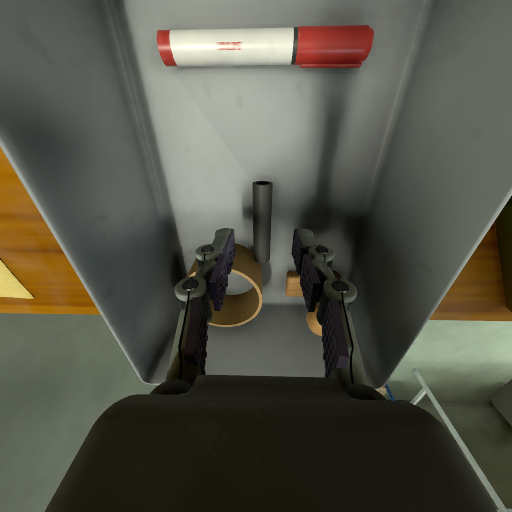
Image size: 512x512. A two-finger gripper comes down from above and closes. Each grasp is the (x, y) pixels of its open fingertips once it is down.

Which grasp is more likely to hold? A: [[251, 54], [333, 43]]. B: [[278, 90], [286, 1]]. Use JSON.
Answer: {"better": "B", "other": "too_narrow"}

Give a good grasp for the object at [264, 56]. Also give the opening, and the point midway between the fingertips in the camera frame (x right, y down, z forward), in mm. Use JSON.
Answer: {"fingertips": [[261, 10], [279, 85]], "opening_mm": 39, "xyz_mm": [10, -140, 138]}

